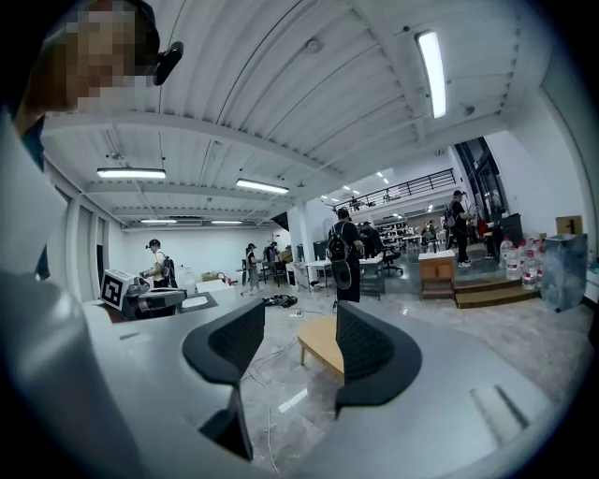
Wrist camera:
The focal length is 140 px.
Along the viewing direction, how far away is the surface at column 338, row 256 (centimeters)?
Somewhere near 215 centimeters.
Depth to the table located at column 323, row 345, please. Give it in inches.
38 inches.
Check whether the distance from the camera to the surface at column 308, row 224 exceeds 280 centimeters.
Yes.
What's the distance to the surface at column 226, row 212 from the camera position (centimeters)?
Around 493 centimeters.
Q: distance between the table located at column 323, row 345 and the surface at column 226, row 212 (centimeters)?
It's about 520 centimeters.
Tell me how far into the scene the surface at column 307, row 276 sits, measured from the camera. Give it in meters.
Close to 4.00 meters.
